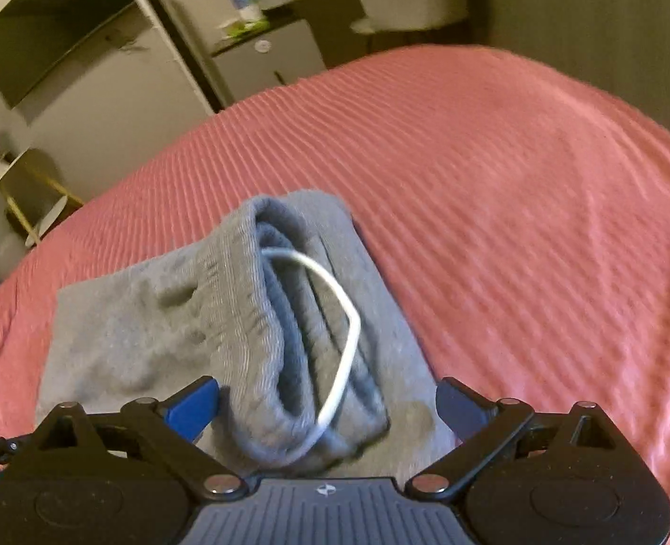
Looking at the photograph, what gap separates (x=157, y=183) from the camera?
51.2 cm

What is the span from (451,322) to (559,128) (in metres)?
0.272

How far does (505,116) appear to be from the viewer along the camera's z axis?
33.4 cm

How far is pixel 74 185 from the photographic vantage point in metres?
1.764

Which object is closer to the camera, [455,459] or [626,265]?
[455,459]

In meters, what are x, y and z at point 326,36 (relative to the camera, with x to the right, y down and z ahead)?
(-0.039, -1.078, 1.334)

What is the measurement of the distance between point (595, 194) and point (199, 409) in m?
0.325

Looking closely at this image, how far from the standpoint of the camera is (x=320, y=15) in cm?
125.4

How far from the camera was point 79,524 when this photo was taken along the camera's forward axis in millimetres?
34

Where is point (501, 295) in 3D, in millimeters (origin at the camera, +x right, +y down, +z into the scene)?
(109, 13, 210)

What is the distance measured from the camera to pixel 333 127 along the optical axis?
41.9 centimetres

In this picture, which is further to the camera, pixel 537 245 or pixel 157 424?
pixel 537 245

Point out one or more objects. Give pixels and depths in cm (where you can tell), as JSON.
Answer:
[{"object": "small gold-legged side table", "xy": [16, 212]}, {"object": "white cabinet", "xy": [270, 62], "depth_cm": 133.3}, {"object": "pink bedspread", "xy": [534, 214], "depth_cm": 24.2}, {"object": "pants", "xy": [133, 336]}, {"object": "wall-mounted dark screen", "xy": [52, 39]}]

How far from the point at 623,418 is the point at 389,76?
52.0 cm

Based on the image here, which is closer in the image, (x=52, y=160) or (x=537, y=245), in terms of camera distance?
(x=537, y=245)

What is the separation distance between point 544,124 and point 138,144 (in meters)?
2.103

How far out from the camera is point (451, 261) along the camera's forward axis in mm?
239

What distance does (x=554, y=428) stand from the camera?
7.2cm
